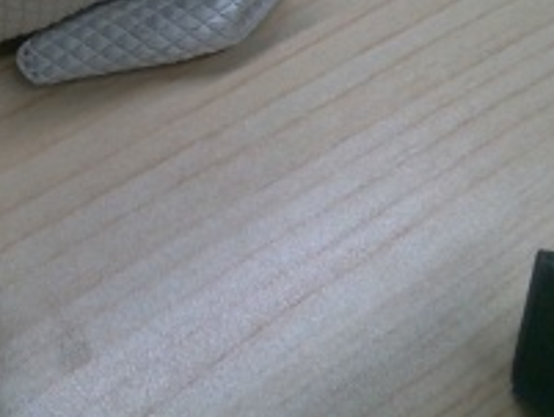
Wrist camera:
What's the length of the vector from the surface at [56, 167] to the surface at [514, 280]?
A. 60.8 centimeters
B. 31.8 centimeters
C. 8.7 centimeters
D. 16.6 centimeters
C.
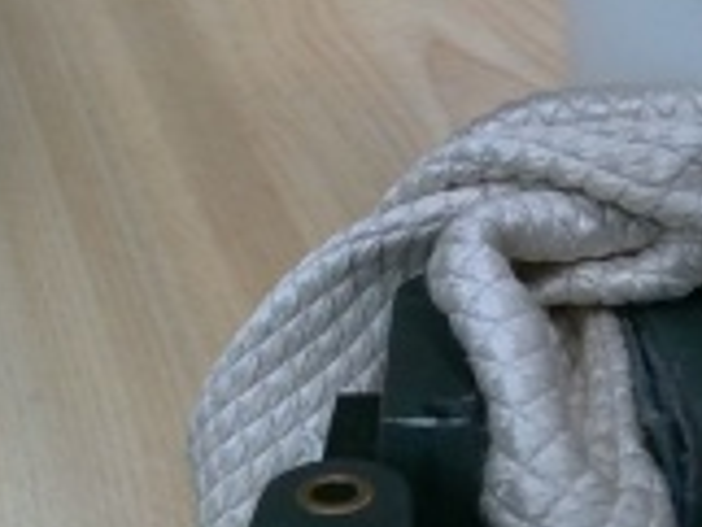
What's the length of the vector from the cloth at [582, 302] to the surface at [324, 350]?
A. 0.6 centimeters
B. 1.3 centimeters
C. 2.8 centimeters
C.
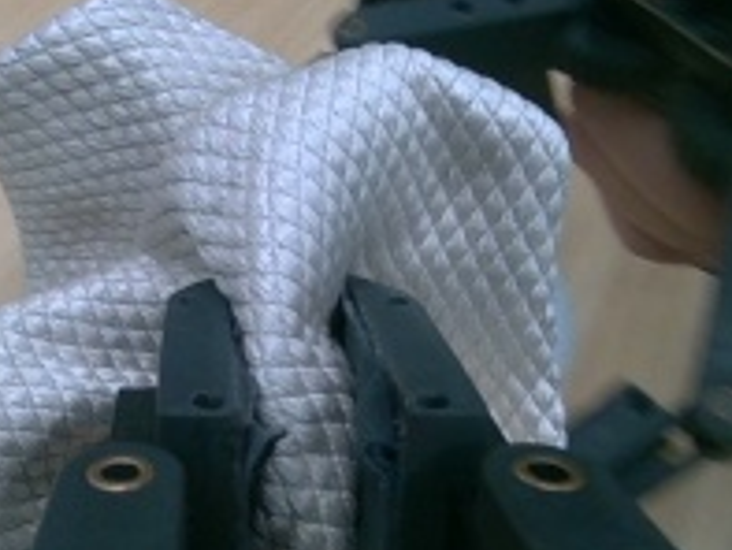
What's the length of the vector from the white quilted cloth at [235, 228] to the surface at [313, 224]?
0.8 centimeters.
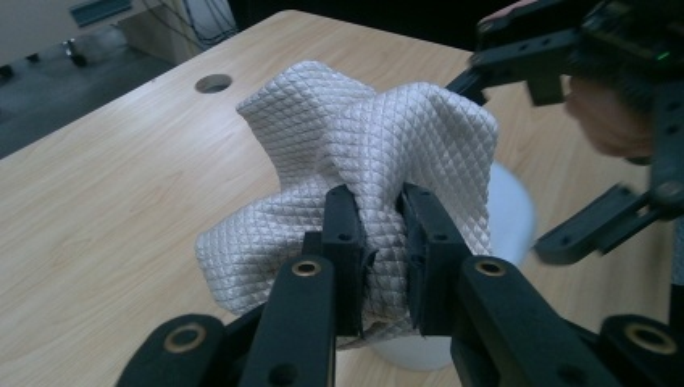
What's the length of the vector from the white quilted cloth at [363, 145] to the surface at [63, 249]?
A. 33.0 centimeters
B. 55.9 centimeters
A.
